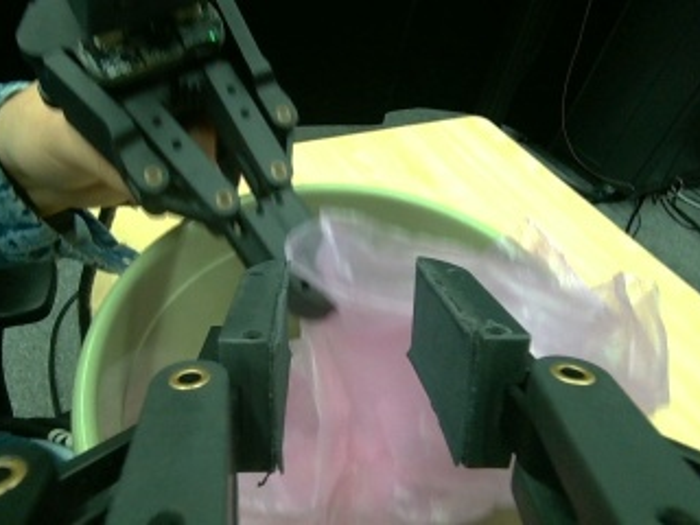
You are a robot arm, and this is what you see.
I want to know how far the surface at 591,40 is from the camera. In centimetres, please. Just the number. 153.1
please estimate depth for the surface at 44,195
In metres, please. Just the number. 0.227
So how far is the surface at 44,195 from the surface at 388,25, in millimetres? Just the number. 1477
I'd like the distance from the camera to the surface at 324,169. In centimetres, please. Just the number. 60.8
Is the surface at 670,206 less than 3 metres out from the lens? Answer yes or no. Yes
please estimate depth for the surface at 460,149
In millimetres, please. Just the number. 683
